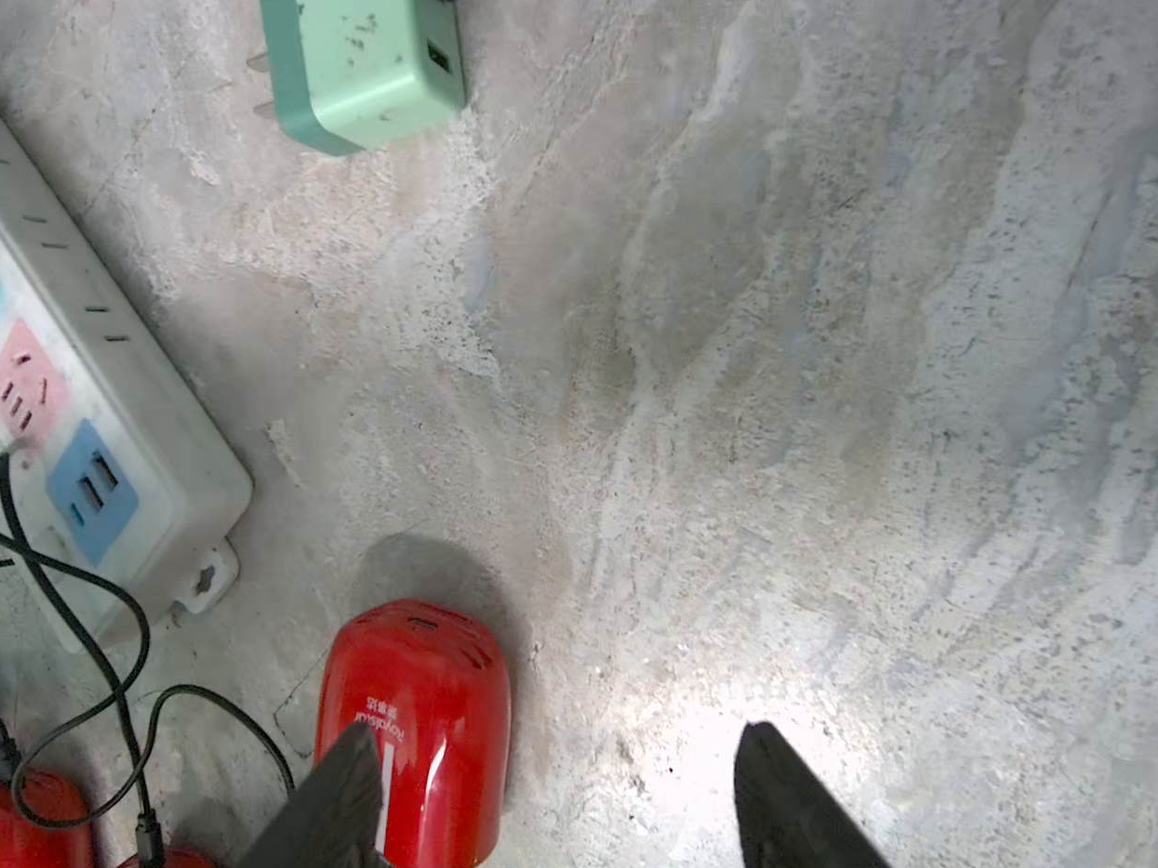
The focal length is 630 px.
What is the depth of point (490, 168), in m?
0.176
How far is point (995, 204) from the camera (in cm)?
13.6
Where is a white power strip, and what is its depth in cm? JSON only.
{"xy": [132, 485], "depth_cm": 19.3}
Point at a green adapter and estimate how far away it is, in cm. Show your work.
Location: (361, 35)
Edge pixels: (270, 76), (453, 6)
Apparent size = sqrt((453 - 270)^2 + (76 - 6)^2) = 196 px
Actual size: about 5.2 cm
Depth = focal length * actual size / apparent size = 630 * 5.2 / 196 = 16.7 cm
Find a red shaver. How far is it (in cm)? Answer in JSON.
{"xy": [417, 667], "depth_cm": 16.3}
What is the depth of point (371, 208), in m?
0.191
